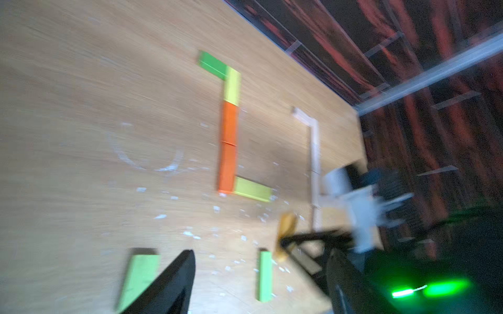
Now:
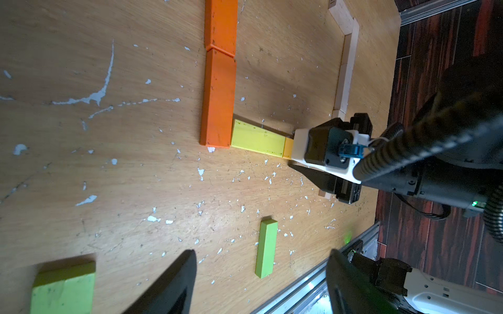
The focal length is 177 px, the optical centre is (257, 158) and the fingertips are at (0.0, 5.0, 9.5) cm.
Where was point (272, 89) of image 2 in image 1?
[261, 161]
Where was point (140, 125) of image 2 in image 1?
[187, 180]
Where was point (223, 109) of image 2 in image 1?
[229, 171]
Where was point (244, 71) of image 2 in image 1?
[242, 152]
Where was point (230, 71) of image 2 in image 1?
[233, 152]
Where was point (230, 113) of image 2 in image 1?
[233, 173]
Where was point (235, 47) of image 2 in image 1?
[236, 141]
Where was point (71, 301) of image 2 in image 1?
[147, 269]
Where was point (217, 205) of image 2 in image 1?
[226, 231]
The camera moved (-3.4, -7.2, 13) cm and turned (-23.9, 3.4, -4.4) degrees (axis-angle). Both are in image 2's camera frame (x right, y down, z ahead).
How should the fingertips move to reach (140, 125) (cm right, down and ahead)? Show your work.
Same point in image 1: (187, 180)
Lens distortion: small
Without the rotation = (187, 180) rotated by (23.9, -3.4, 4.4) degrees = (172, 98)
Parallax in x = 172 - 140 = 32 px
Pixels from centre = 172 - 257 = -85 px
Depth = (focal length × move right - pixels from centre × move ahead) / parallax = (177 × (-3.4) - (-85) × 13) / 32 = (-601.8 - (-1105)) / 32 = 503.2 / 32 = 15.7 cm
Right of the camera = (x - centre x) × depth / focal length = (140 - 257) × 15.7 / 177 = -10.4 cm
Down from the camera = (y - centre y) × depth / focal length = (125 - 158) × 15.7 / 177 = -2.9 cm
Offset = (right, down, depth) - fingertips = (-10.4, -2.9, 15.7) - (0.0, 5.0, 9.5) = (-10.4, -7.9, 6.2) cm
Would the fingertips close on that exact spot? no
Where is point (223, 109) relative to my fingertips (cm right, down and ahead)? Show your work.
Same point in image 1: (229, 171)
Lens distortion: small, but non-square pixels can throw off triangulation
Estimated depth ≈ 18.7 cm
Right of the camera ≈ -3.6 cm
Down from the camera ≈ -4.9 cm
Offset = (right, down, depth) - fingertips = (-3.6, -4.9, 18.7) - (0.0, 5.0, 9.5) = (-3.6, -9.9, 9.2) cm
Would the fingertips close on that exact spot? no
